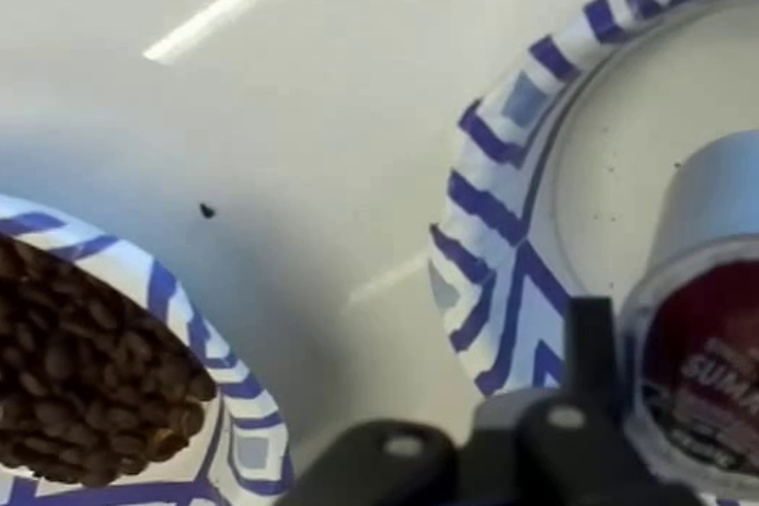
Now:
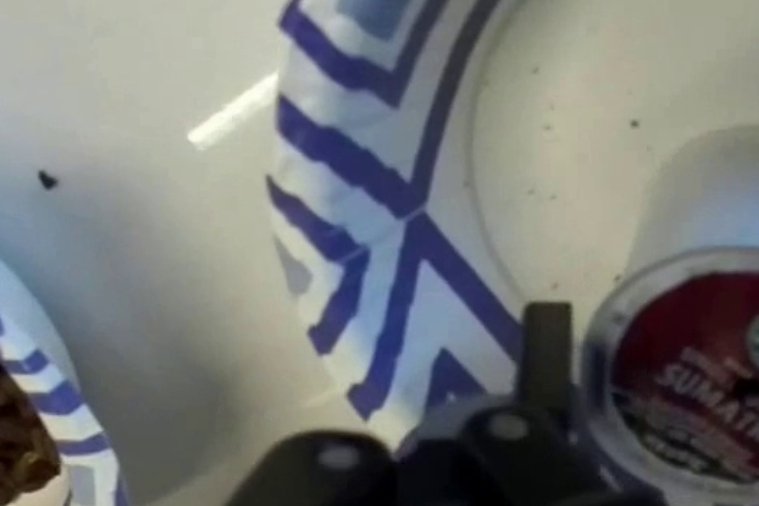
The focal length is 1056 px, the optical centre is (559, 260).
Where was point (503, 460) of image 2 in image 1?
on the gripper
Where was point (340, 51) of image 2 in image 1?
[499, 140]
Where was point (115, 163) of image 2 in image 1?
[262, 199]
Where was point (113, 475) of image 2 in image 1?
[283, 443]
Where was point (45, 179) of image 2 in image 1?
[205, 210]
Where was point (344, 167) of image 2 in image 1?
[488, 217]
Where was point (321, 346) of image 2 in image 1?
[459, 345]
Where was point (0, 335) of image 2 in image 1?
[204, 341]
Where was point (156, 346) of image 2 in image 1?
[278, 340]
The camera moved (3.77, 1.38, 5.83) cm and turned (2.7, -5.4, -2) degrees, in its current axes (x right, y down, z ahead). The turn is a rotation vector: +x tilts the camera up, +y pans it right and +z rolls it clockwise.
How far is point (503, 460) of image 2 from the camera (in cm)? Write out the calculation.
Match in image 1: it moves with the camera, so can't triangulate
Estimated depth ≈ 11.6 cm
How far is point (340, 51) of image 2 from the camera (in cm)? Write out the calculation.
Match in image 1: (499, 140)
Lens distortion: small
Corrected for the turn = (499, 140) rotated by (-2.7, 5.4, 2) degrees = (602, 190)
Shift in x = 602 - 340 = 262 px
Pixels from centre = 602 - 559 = 43 px
Depth = (focal length * move right - pixels from centre * move ahead) / shift = (1056 * 3.77 - 43 * 5.83) / 262 = (3981.12 - 250.69) / 262 = 3730.43 / 262 = 14.2 cm
